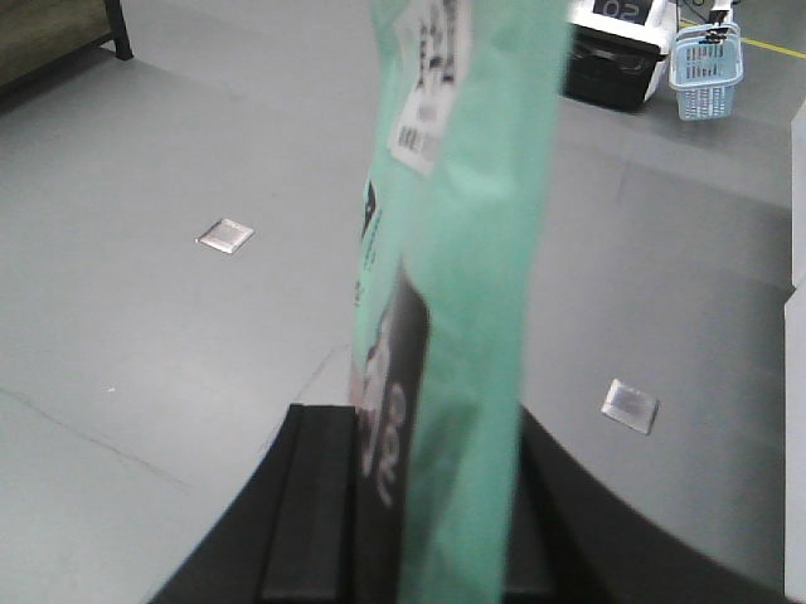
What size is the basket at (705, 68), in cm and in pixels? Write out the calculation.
Physical size ≈ 31.7 cm
Opposite edges: (703, 26), (709, 118)
Size in the image = √((709 − 703)² + (118 − 26)²) = 92 px
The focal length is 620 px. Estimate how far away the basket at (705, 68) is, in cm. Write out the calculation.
Depth = focal length × physical size / size in the image = 620 × 31.7 / 92 = 213.6 cm
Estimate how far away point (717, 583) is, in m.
0.073
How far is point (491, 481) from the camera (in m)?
0.086
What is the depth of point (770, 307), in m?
1.720
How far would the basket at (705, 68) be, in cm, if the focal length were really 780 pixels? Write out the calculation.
Depth = focal length × physical size / size in the image = 780 × 31.7 / 92 = 268.8 cm
